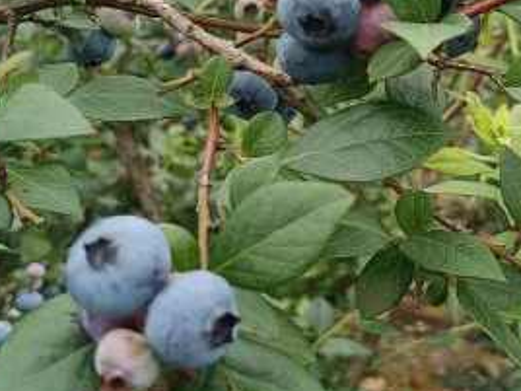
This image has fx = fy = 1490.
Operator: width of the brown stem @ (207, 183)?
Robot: approximately 0.2 cm
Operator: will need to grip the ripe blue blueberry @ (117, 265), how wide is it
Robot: approximately 1.8 cm
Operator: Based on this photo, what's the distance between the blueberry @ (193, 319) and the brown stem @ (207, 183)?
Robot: approximately 3.5 cm
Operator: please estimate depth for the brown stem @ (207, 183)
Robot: approximately 26.3 cm
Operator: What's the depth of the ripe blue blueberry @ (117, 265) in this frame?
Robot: approximately 23.7 cm
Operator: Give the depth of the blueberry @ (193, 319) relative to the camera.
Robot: approximately 23.5 cm
